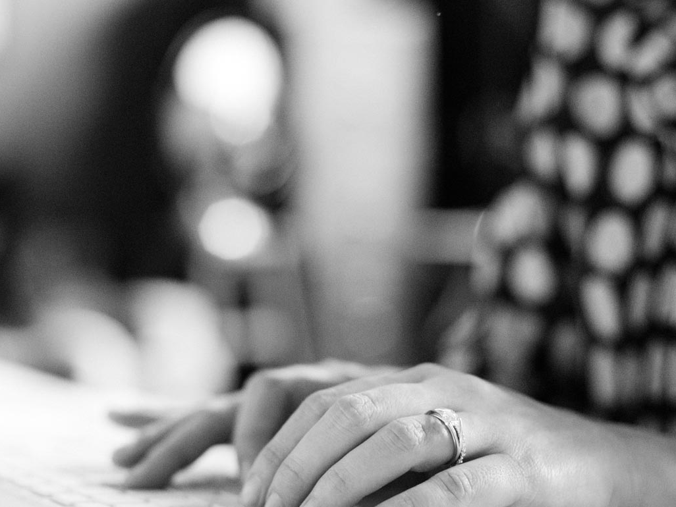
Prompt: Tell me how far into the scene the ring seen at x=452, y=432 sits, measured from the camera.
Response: around 51.4 cm

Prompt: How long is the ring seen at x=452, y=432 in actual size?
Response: around 1.9 cm

